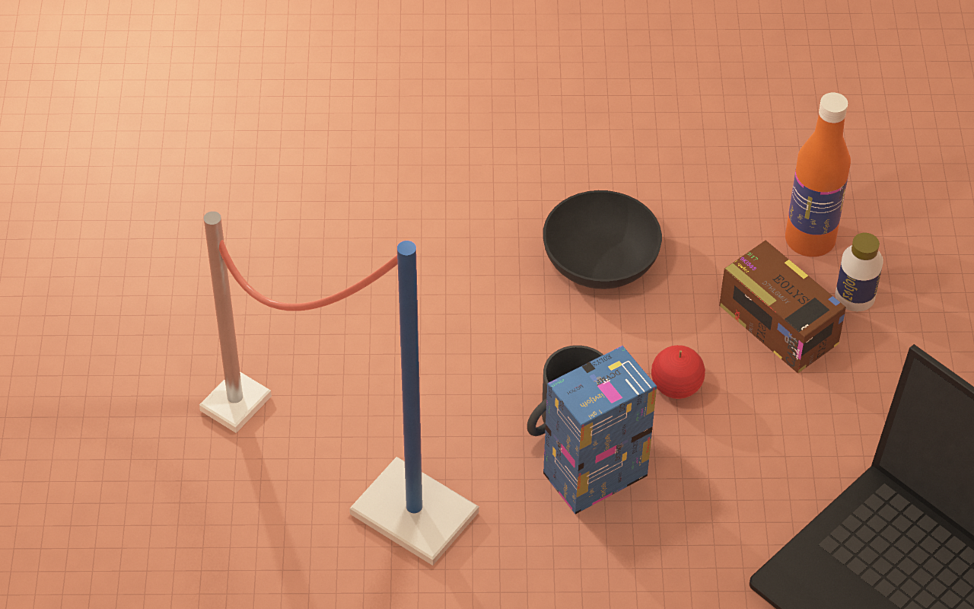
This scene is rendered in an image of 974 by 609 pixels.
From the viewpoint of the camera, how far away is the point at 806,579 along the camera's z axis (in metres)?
2.507

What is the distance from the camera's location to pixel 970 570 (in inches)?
98.99

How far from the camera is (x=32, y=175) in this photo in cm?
286.8

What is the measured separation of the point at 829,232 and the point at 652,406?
15.78 inches

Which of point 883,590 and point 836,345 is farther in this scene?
point 836,345

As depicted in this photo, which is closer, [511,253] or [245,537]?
[245,537]

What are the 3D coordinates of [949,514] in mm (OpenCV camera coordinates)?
(493, 224, 2545)

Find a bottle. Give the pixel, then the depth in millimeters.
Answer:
[860,273], 2695 millimeters

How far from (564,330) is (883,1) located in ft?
2.243

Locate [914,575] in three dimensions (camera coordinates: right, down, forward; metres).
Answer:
(0.449, 0.285, 2.510)

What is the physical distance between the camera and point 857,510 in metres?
2.561

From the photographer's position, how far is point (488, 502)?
2.580 metres

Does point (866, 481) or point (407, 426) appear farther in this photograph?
point (866, 481)

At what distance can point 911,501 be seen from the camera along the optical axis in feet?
8.431

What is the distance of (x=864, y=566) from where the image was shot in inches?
99.07

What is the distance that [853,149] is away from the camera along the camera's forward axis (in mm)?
2904

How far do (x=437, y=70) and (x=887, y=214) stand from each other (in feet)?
1.924

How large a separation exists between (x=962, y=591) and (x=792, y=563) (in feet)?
0.587
